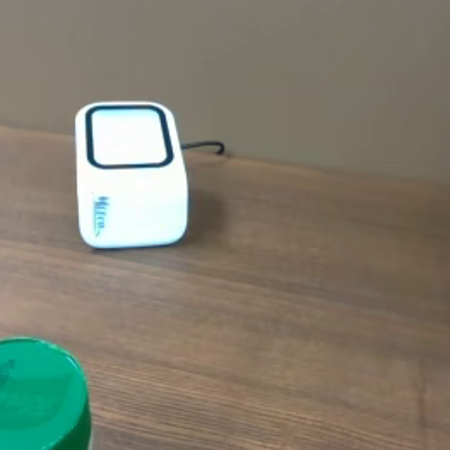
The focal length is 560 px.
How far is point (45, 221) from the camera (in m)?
0.49
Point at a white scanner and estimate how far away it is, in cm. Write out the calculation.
Position in the image: (132, 173)
Endpoints: (78, 176), (186, 172)
Span in the image = √((186 - 78)² + (176 - 172)²) = 108 px
True span ≈ 8.7 cm
Distance from the camera = focal length × true span / span in the image = 560 × 8.7 / 108 = 45.1 cm
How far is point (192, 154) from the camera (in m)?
0.64
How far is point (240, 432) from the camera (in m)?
0.31
